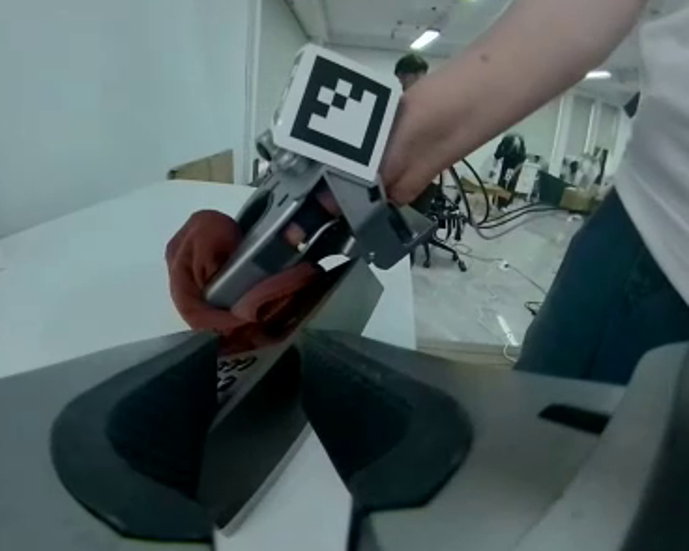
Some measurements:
proximity winner the spot at <240, 132> vs the spot at <399, 218> - the spot at <399, 218>
more distant of the spot at <186, 207> / the spot at <240, 38> - the spot at <240, 38>
the spot at <148, 313> distance from lens - 25.7cm
measured depth of the spot at <457, 40> - 388.1cm
